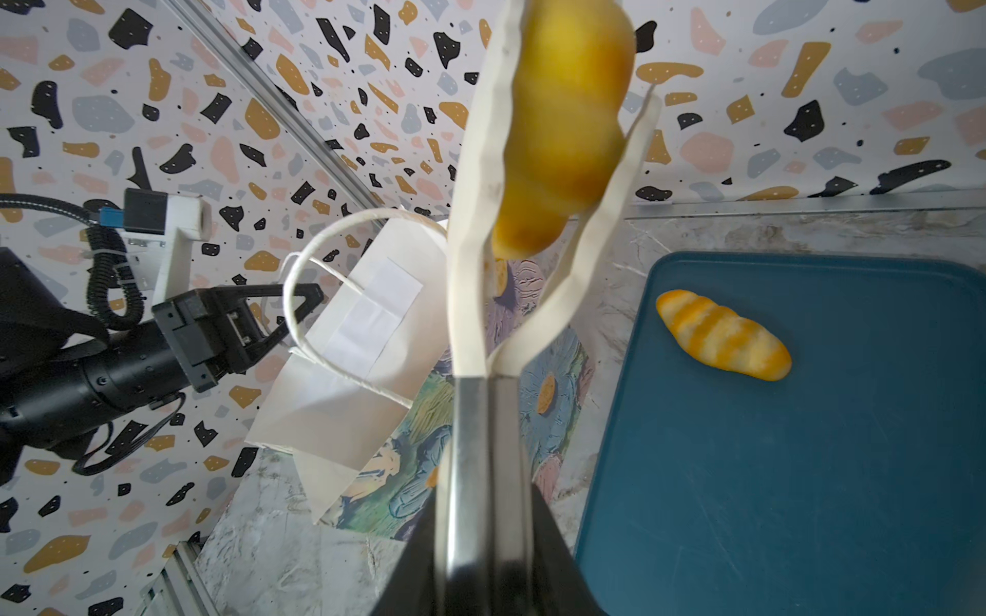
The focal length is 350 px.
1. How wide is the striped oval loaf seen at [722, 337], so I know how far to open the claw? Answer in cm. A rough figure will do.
Close to 6 centimeters.
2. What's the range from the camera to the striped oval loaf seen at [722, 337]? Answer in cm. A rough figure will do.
About 34 centimeters.
